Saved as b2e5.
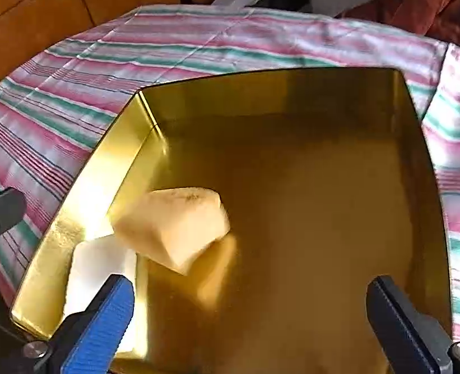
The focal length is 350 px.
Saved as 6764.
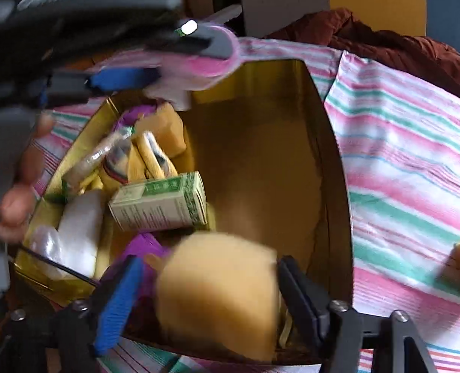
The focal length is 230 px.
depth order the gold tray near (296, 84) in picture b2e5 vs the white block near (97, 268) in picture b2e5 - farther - the gold tray
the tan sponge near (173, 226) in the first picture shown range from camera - 0.220 m
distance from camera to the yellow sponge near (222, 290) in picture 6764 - 0.103 m
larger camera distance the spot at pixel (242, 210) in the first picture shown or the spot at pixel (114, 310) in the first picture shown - the spot at pixel (242, 210) in the first picture shown
